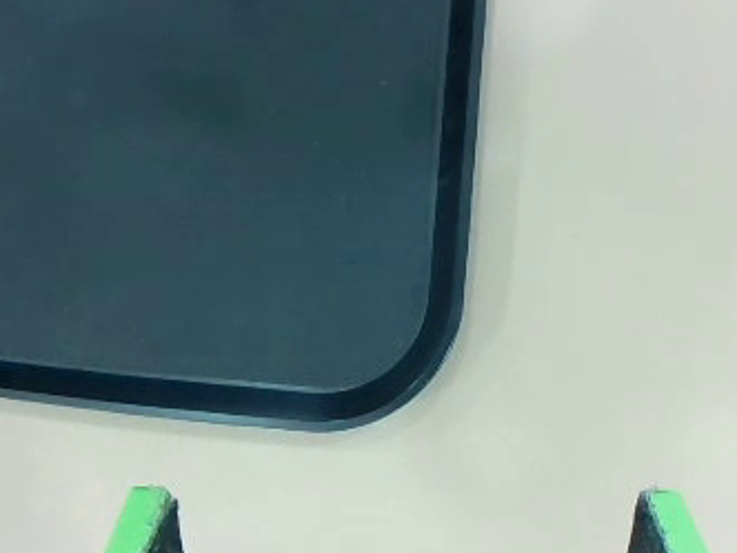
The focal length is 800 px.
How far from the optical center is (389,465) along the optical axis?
1.144 feet

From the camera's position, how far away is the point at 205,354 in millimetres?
343

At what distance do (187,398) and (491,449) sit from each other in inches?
5.32

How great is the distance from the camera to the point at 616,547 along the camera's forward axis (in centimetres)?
35.0

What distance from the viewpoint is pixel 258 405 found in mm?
340

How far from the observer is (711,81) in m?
0.33

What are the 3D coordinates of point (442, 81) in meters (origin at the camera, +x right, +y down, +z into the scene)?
(0.031, -0.082, 0.328)

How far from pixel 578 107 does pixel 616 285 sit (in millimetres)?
79

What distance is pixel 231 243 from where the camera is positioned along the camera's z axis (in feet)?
1.11

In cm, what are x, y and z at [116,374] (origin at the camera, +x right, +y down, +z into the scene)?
(-11.3, 4.4, 34.6)

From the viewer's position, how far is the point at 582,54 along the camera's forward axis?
32.8 cm

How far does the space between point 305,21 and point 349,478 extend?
20.0 centimetres

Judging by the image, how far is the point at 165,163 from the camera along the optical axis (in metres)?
0.34

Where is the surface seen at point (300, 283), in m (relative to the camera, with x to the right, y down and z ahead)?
(-0.029, 0.003, 0.339)

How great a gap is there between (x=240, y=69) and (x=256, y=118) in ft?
0.07

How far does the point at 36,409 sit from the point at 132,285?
80mm

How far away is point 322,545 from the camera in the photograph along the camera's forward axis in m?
0.35

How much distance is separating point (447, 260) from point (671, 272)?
10.1 centimetres
